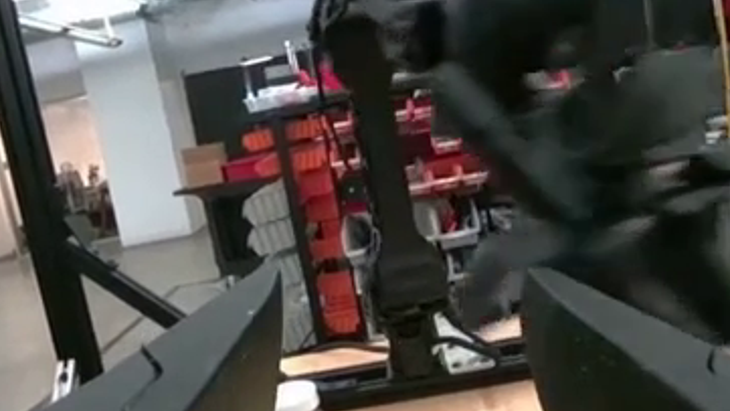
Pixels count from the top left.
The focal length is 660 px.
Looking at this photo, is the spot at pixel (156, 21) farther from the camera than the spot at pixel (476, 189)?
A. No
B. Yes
B
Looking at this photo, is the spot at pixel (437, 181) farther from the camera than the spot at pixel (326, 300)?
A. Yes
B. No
B
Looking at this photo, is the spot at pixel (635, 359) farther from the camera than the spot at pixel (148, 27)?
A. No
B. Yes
A
